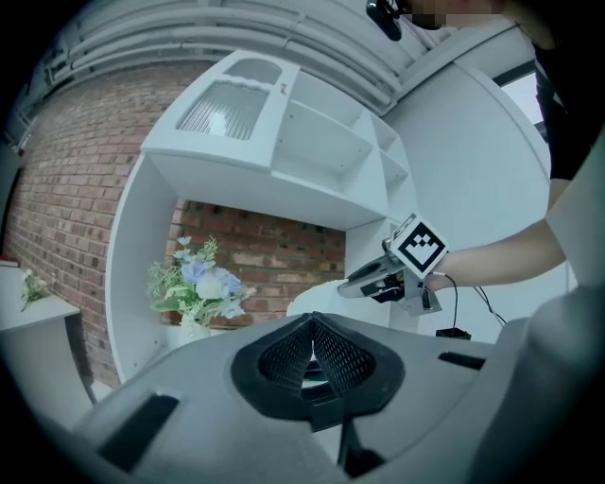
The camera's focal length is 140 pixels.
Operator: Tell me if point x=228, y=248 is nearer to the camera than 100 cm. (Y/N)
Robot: Y
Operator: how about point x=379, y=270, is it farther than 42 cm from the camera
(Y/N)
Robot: N
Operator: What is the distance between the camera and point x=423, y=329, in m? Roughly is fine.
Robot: 0.60 m
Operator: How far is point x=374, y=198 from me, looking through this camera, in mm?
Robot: 484 mm
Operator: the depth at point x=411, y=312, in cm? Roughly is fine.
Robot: 19 cm
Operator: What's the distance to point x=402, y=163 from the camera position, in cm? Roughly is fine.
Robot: 64 cm
